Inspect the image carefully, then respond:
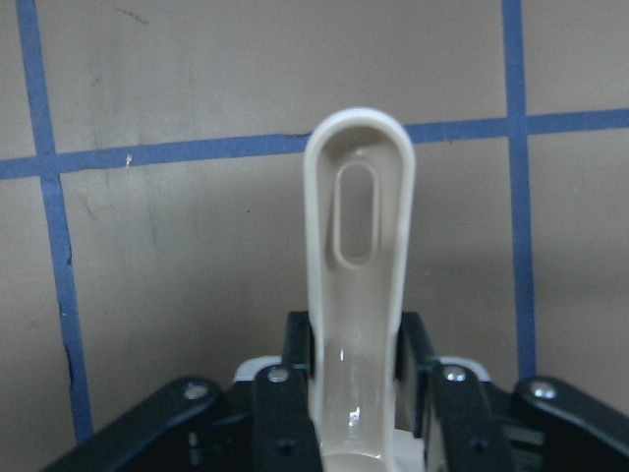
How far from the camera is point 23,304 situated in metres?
0.23

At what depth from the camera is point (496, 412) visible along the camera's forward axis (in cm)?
10.6

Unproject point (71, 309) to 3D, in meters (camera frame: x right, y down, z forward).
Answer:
(-0.127, 0.038, 0.233)

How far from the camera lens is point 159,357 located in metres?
0.23

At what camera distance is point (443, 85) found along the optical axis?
0.23 meters

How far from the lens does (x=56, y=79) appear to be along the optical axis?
8.98 inches

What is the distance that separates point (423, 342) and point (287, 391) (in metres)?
0.05

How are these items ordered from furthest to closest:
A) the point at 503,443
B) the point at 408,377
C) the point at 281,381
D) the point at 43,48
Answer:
the point at 43,48 → the point at 408,377 → the point at 281,381 → the point at 503,443

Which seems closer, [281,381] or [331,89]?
[281,381]

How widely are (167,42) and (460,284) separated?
0.628 feet

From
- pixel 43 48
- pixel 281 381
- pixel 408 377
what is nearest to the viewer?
pixel 281 381

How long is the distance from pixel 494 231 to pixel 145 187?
0.18 metres

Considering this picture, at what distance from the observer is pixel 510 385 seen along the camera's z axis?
0.23 meters

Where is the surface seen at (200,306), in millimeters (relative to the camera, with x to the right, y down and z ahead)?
(-61, 37, 233)

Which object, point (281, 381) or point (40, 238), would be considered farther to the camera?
point (40, 238)

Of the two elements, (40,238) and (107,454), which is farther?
(40,238)

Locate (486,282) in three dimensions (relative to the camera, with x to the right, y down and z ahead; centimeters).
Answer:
(8.6, 2.4, 23.1)

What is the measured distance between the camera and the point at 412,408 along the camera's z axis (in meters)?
0.13

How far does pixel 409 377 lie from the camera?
12.9 centimetres

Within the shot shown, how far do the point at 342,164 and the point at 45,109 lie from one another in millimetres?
167

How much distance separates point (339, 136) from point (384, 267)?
0.05 meters

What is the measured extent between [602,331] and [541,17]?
6.40 inches

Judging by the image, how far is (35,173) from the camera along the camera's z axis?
9.05 inches
